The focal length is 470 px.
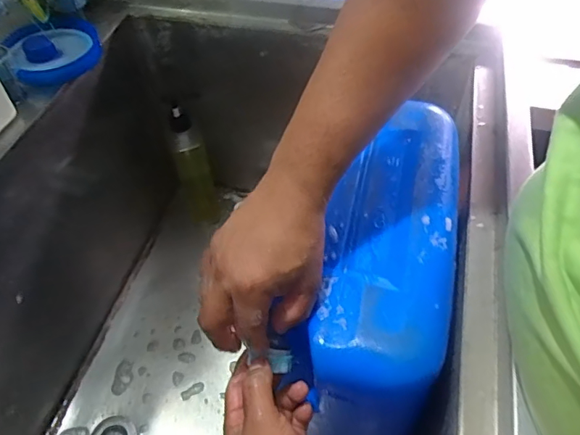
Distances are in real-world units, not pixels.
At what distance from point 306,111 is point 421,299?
173 millimetres

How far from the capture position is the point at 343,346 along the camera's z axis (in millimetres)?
353

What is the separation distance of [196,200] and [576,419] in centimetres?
74.6

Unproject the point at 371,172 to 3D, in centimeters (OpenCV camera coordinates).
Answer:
(7.9, -4.4, 45.1)

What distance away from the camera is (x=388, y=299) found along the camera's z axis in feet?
1.211

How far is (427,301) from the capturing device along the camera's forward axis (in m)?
0.372

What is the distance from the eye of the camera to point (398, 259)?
0.392 m

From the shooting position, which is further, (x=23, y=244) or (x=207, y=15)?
(x=207, y=15)

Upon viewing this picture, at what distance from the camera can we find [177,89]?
0.774 metres

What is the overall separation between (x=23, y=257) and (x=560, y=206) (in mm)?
627

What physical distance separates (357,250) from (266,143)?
65.8 centimetres

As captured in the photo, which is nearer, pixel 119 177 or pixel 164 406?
pixel 164 406

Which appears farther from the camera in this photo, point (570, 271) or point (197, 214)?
point (197, 214)

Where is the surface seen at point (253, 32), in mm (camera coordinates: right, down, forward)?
(-55, -279, 707)

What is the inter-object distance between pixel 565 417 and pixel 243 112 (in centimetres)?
67.7

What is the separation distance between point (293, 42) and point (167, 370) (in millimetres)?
575

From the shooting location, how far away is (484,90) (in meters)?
0.587

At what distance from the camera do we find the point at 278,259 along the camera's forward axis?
33.0 centimetres

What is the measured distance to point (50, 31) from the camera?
2.196 feet

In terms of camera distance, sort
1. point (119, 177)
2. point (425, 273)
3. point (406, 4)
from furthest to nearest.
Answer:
point (119, 177)
point (425, 273)
point (406, 4)

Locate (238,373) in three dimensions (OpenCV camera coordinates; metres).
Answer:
(-0.044, 0.133, 0.400)

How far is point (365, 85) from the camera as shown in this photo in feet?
1.040

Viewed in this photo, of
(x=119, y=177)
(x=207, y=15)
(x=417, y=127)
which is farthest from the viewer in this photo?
(x=119, y=177)
